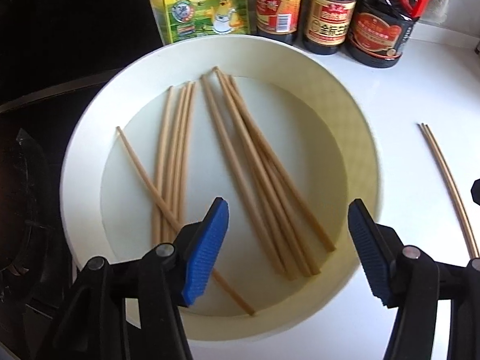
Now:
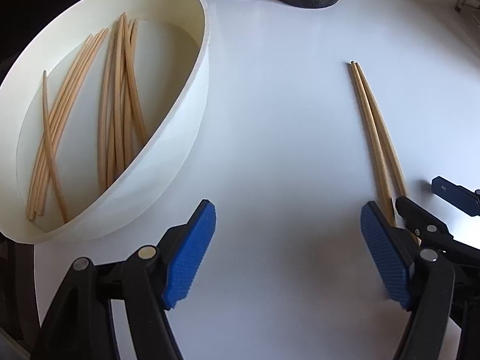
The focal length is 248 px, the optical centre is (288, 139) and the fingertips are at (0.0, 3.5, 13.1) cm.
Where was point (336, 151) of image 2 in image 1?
[427, 202]
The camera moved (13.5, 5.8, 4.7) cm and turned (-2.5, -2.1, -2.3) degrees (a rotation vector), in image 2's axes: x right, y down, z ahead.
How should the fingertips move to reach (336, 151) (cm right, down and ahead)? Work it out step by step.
Match in image 1: (427, 202)
Lens distortion: too large to triangulate
Depth by eye: about 21.3 cm
Right of the camera = (x - centre x) * depth / focal length = (336 - 288) * 21.3 / 248 = 4.1 cm
Down from the camera = (y - centre y) * depth / focal length = (151 - 139) * 21.3 / 248 = 1.0 cm
Offset = (right, down, depth) - fingertips = (4.1, 1.0, 21.3) - (0.0, 3.5, 13.1) = (4.1, -2.5, 8.2) cm
Between the fingers? no
